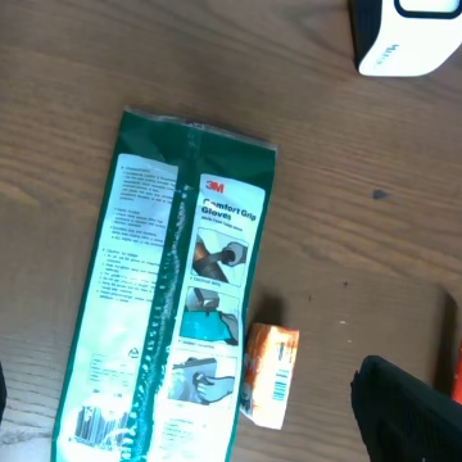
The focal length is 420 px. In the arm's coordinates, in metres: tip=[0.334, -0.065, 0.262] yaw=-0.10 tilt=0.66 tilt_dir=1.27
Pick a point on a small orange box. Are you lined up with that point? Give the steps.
Small orange box: at (271, 352)
Going straight down, the gripper lands at: (128, 330)
Error right in the image ≈ 0.109 m
Error up in the image ≈ -0.016 m
Image right, in the arm's axes = (cos(yaw), sin(yaw)) = (cos(-0.10), sin(-0.10)) = (0.995, -0.100)
Image up, in the arm's axes = (-sin(yaw), cos(yaw)) = (0.100, 0.995)
Move = error right × image right + error up × image up = 0.109 × (0.995, -0.100) + (-0.016) × (0.100, 0.995) = (0.107, -0.027) m
Goal = tip + move = (0.334, -0.065) + (0.107, -0.027) = (0.441, -0.092) m
Length of the move = √(0.107² + (-0.027)²) = 0.110 m
Lined up (within 0.02 m)? 0.110 ≥ 0.02, so no
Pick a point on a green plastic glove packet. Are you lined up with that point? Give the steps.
Green plastic glove packet: at (149, 402)
Going straight down, the gripper lands at: (128, 330)
Error right in the image ≈ 0.017 m
Error up in the image ≈ -0.053 m
Image right, in the arm's axes = (cos(yaw), sin(yaw)) = (cos(-0.10), sin(-0.10)) = (0.995, -0.100)
Image up, in the arm's axes = (-sin(yaw), cos(yaw)) = (0.100, 0.995)
Move = error right × image right + error up × image up = 0.017 × (0.995, -0.100) + (-0.053) × (0.100, 0.995) = (0.012, -0.054) m
Goal = tip + move = (0.334, -0.065) + (0.012, -0.054) = (0.346, -0.119) m
Length of the move = √(0.012² + (-0.054)²) = 0.055 m
Lined up (within 0.02 m)? 0.055 ≥ 0.02, so no
